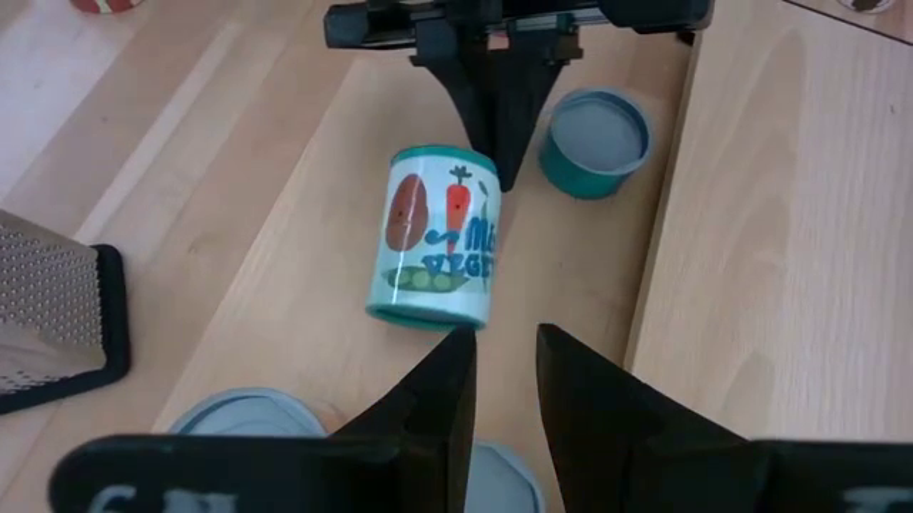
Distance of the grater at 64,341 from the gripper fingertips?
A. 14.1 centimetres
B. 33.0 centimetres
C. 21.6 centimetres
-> C. 21.6 centimetres
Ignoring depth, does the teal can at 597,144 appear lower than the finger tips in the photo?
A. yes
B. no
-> B. no
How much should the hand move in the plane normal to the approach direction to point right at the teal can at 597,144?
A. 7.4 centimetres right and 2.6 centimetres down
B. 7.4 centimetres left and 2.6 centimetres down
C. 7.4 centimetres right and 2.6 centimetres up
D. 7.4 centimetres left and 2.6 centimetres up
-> C. 7.4 centimetres right and 2.6 centimetres up
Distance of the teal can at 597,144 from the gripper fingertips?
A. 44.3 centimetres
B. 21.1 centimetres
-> B. 21.1 centimetres
